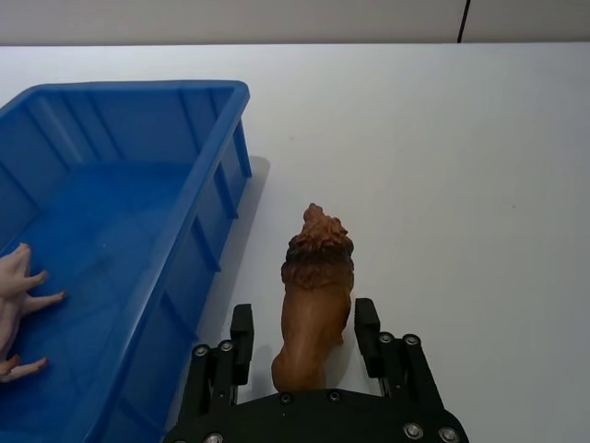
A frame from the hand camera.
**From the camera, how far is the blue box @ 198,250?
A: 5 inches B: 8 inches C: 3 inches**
B

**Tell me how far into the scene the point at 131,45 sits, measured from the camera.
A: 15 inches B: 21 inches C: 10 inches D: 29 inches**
B

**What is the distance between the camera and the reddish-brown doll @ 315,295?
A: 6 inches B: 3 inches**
A

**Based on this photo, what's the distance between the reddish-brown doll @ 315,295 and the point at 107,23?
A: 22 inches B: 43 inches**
A

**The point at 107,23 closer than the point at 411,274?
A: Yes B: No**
B

